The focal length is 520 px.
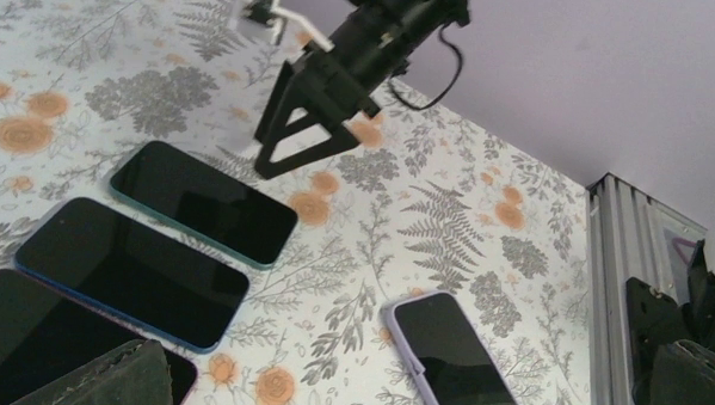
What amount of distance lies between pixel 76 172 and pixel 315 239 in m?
0.200

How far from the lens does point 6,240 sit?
0.375 m

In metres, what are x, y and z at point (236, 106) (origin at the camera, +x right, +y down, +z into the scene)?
(-0.125, -0.100, 0.551)

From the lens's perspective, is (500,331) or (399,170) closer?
(500,331)

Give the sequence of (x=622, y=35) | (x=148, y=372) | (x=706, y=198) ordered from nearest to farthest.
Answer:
(x=148, y=372)
(x=622, y=35)
(x=706, y=198)

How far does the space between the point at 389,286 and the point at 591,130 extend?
0.443m

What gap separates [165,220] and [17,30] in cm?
25.6

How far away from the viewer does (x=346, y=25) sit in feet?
1.320

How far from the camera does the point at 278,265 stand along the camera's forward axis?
1.451ft

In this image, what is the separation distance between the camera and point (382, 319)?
0.446 metres

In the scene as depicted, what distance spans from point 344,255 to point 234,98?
0.700 ft

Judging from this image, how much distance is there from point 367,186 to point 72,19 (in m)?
0.346

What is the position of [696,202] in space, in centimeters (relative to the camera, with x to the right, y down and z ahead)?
(52.1, 0.1, 74.7)

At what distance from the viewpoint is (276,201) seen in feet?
1.560

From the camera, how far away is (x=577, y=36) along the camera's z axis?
0.656 meters

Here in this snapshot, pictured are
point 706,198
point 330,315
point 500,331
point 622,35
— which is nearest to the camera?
point 330,315

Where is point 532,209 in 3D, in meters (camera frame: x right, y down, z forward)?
(0.221, 0.009, 0.633)

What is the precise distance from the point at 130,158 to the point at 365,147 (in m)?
0.242

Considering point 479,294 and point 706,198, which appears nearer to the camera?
point 479,294

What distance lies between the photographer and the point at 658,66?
2.119 feet

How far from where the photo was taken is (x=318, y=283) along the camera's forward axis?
0.445 m

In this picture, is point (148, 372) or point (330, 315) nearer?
point (148, 372)

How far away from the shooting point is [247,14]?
1.232 ft
